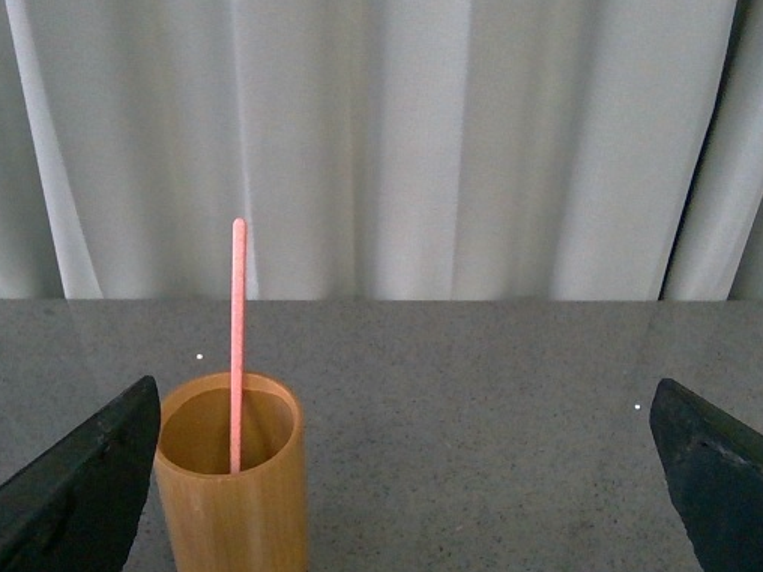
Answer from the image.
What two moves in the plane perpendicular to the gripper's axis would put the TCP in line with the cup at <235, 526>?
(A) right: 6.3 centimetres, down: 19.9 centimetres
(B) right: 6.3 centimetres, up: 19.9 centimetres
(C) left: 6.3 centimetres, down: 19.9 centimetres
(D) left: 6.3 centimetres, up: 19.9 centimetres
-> (C)
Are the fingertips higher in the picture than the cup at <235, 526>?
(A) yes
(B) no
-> (A)
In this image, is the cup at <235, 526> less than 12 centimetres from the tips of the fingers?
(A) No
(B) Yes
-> (A)
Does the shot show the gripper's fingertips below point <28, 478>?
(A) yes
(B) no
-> (B)
